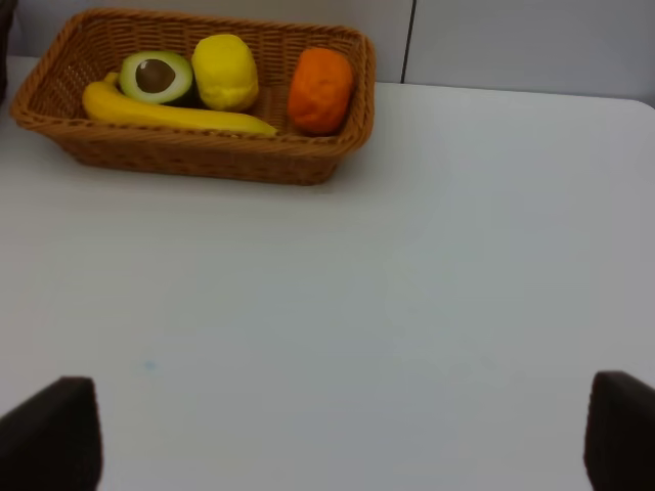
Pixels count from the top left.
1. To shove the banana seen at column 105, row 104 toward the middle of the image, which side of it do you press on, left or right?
left
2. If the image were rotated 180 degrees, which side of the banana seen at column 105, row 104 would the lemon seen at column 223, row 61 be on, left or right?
left
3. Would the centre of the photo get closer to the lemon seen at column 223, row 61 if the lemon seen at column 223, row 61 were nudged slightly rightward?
yes
